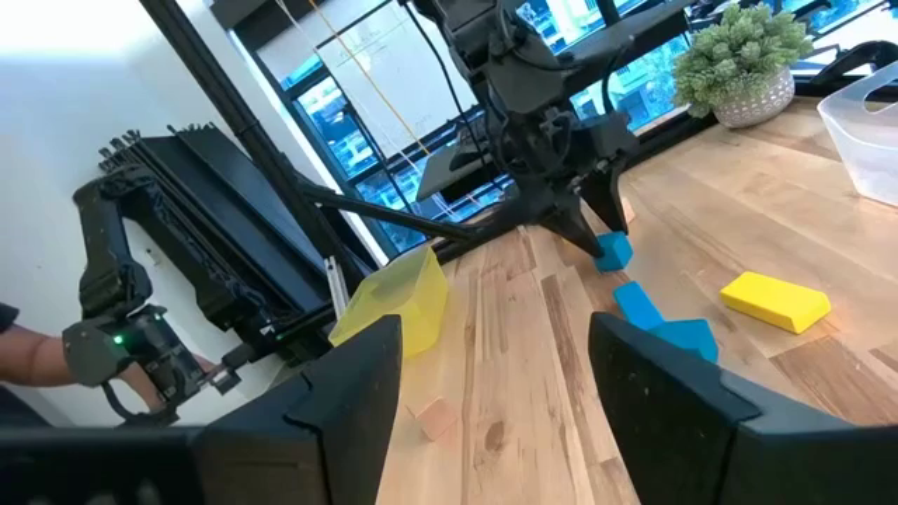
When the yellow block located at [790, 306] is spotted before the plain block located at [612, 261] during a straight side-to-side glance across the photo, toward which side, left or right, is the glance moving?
left
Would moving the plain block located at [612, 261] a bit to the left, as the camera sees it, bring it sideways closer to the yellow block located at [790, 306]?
no
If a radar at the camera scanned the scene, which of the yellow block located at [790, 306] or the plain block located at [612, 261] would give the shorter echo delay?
the yellow block
